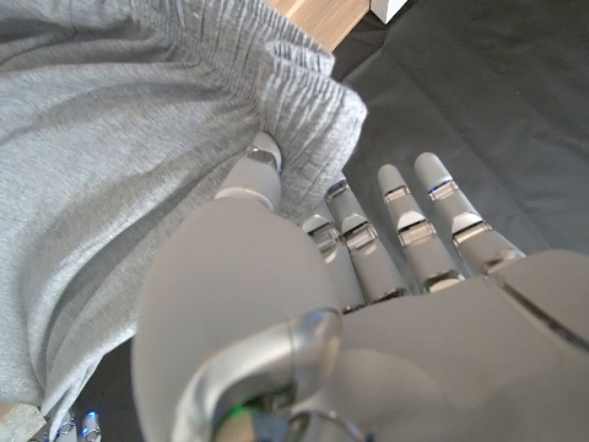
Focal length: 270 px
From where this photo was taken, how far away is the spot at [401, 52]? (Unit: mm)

Looks like 524 mm.

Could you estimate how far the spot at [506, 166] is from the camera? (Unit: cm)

The spot at [506, 166] sits about 46.1 cm away.

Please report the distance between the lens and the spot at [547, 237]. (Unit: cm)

About 43.7 cm from the camera.

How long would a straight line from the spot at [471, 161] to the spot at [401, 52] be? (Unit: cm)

About 23.5 cm apart.

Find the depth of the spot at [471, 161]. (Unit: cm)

47.7 cm.

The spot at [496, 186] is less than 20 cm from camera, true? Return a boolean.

false

